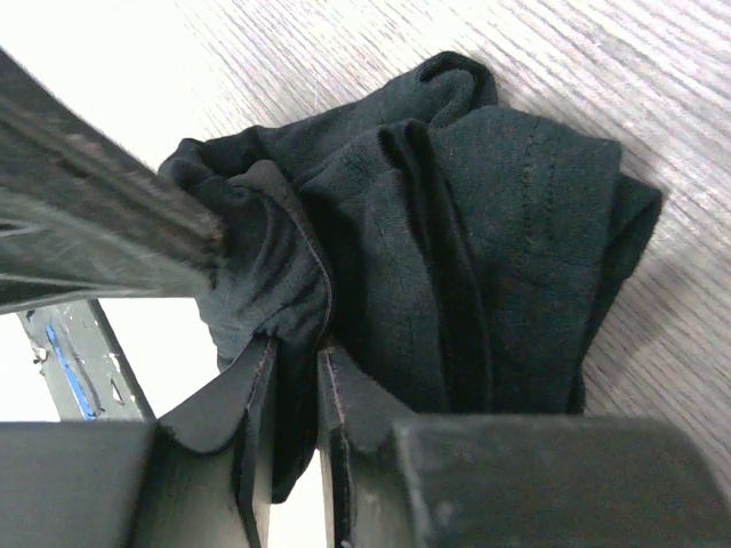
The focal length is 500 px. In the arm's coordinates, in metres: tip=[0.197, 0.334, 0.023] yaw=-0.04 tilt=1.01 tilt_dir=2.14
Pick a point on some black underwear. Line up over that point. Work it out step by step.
Black underwear: pixel (467, 262)
Spot straight below the gripper: (328, 332)
Error right in the picture ≈ 0.057 m
Error up in the picture ≈ 0.027 m
Picture right, in the arm's axes = (cos(yaw), sin(yaw)) = (cos(-0.04), sin(-0.04)) = (0.999, -0.040)
Picture up, in the arm's axes = (-sin(yaw), cos(yaw)) = (0.040, 0.999)
Move = error right · picture right + error up · picture up = 0.057 · (0.999, -0.040) + 0.027 · (0.040, 0.999) = (0.058, 0.025) m
New position = tip + move = (0.197, 0.334) + (0.058, 0.025) = (0.255, 0.359) m
Length of the move = √(0.058² + 0.025²) = 0.063 m
Lined up before the move (within 0.02 m)? 0.063 ≥ 0.02, so no
